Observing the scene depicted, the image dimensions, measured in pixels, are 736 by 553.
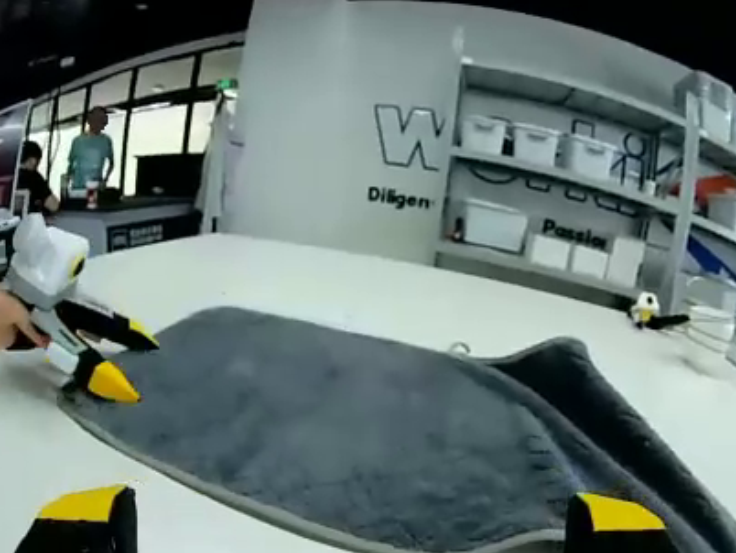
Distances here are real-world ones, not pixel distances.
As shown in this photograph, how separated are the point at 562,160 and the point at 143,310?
91.06 inches

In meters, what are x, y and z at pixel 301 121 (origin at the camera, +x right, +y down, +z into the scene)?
(-0.478, -1.170, 2.720)

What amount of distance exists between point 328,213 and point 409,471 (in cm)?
269.6

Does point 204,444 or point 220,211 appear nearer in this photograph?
point 204,444

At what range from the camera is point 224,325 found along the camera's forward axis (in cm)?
49.9

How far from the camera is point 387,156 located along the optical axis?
8.982ft

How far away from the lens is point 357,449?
0.284 metres

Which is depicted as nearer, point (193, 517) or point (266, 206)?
point (193, 517)

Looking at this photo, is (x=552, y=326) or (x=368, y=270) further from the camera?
(x=368, y=270)

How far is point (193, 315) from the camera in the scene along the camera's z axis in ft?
1.706

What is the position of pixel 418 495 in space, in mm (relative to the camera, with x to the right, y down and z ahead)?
(38, 152, 240)

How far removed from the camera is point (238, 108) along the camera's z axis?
8.942 feet

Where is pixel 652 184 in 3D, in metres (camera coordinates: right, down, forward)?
(1.835, -0.651, 1.963)

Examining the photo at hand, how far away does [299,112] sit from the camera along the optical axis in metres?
2.708

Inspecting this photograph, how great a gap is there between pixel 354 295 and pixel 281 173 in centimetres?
231.7

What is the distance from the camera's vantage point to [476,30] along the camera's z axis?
2424 millimetres

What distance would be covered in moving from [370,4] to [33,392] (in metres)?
3.215

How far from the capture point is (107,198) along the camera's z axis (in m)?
2.205

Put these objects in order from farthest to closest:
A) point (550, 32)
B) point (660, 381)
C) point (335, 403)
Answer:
point (550, 32), point (660, 381), point (335, 403)

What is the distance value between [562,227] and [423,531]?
273.2cm

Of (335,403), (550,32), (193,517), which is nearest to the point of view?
(193,517)

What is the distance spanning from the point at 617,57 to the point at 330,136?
2388mm

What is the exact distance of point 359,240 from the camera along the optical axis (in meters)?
2.883
